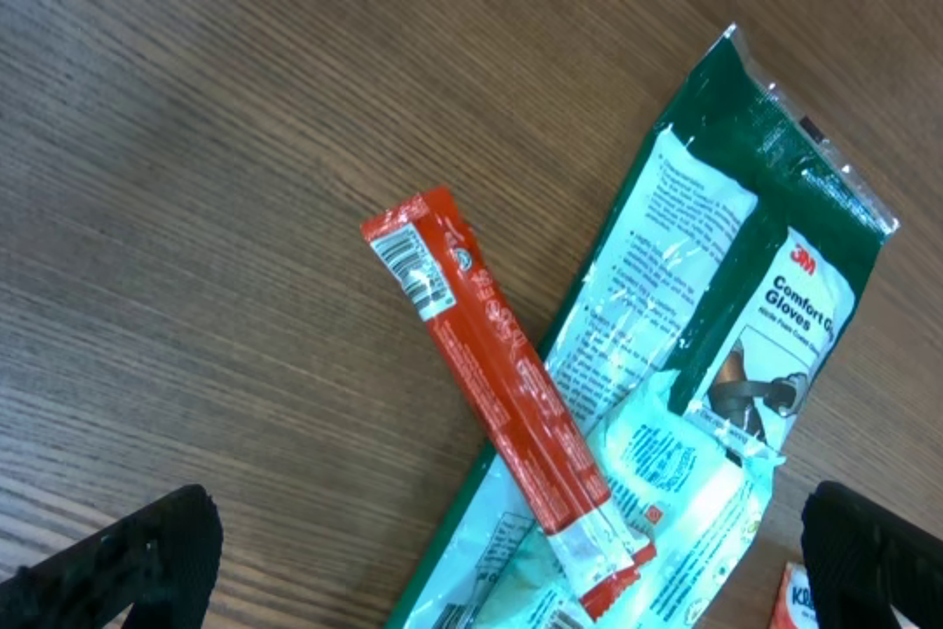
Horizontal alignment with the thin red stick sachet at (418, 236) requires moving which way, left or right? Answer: Hmm, left.
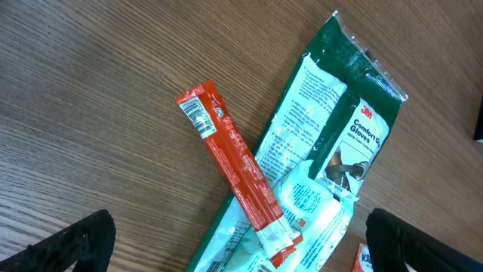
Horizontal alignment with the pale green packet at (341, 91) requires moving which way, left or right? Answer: Hmm, right.
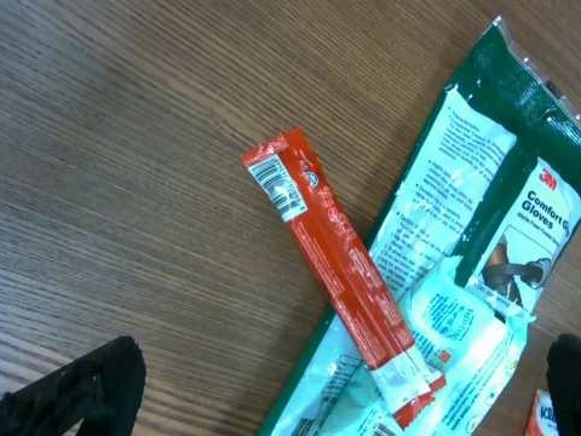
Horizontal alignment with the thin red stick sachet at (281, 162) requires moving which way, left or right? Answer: Hmm, left.
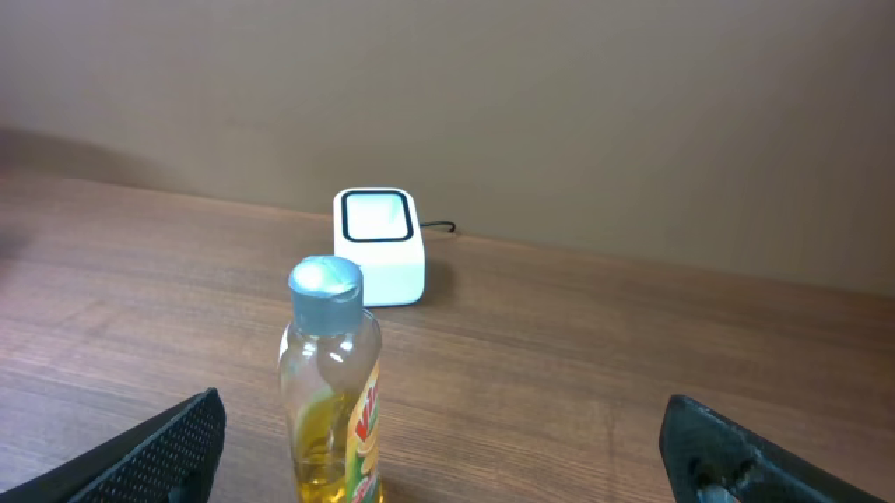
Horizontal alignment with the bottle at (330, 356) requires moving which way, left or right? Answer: Hmm, left.
